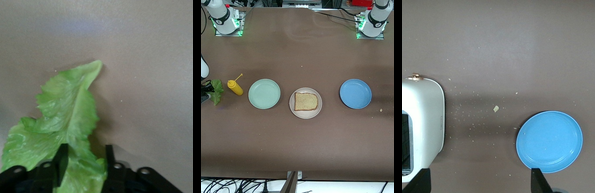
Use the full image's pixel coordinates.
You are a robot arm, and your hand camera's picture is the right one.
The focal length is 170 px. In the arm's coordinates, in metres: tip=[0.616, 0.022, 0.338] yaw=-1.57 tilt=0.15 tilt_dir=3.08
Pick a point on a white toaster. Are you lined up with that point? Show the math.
White toaster: at (425, 122)
Spot straight below the gripper: (489, 101)
Error right in the image ≈ -0.133 m
Error up in the image ≈ -0.014 m
Image right, in the arm's axes = (cos(yaw), sin(yaw)) = (cos(-1.57), sin(-1.57)) = (0.001, -1.000)
Image up, in the arm's axes = (-sin(yaw), cos(yaw)) = (1.000, 0.001)
Move = error right × image right + error up × image up = -0.133 × (0.001, -1.000) + (-0.014) × (1.000, 0.001) = (-0.014, 0.133) m
Target = tip + move = (0.616, 0.022) + (-0.014, 0.133) = (0.602, 0.155) m
Distance to move = √((-0.014)² + 0.133²) = 0.134 m
Lined up (within 0.02 m)? 0.134 ≥ 0.02, so no
